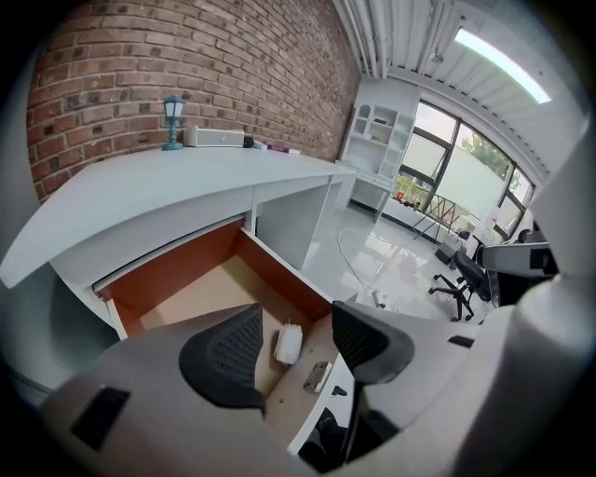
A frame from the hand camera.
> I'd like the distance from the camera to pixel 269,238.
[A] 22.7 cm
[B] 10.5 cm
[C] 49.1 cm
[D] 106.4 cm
D
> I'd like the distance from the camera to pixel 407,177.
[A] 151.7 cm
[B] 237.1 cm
B
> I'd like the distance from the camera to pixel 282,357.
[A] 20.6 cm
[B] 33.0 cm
A
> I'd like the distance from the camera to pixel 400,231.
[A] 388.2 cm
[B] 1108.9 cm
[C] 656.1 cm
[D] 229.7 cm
D
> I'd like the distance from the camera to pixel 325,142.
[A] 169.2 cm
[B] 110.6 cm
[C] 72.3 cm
A
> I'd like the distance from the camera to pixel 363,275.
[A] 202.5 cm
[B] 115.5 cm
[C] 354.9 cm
B
